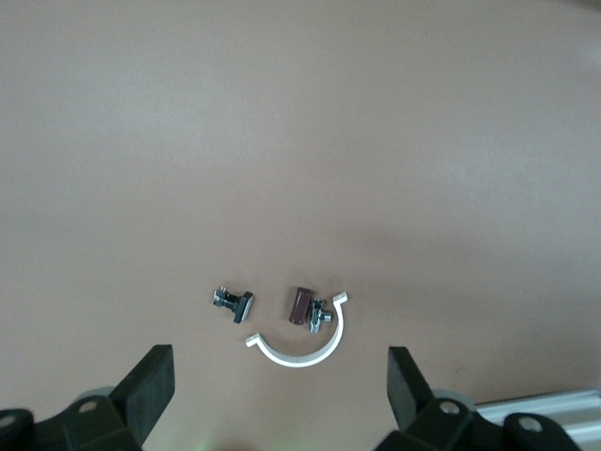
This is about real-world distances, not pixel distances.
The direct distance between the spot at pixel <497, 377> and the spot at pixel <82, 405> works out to 76.6 centimetres.
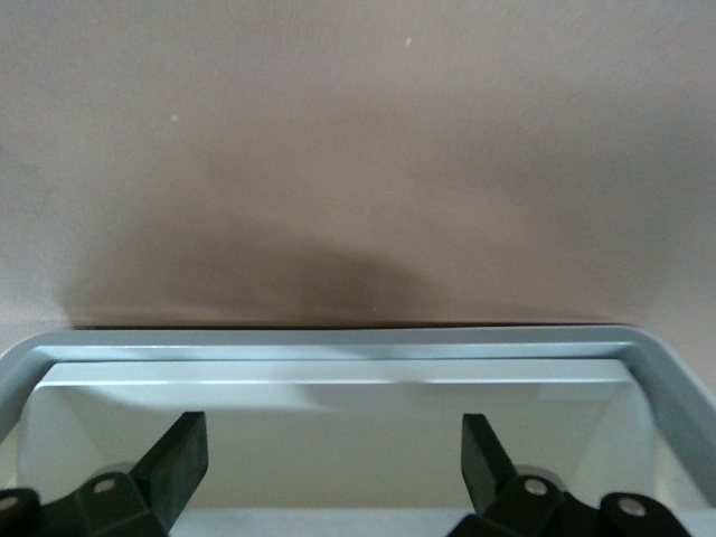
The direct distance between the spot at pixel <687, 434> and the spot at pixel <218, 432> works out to 18.6 centimetres.
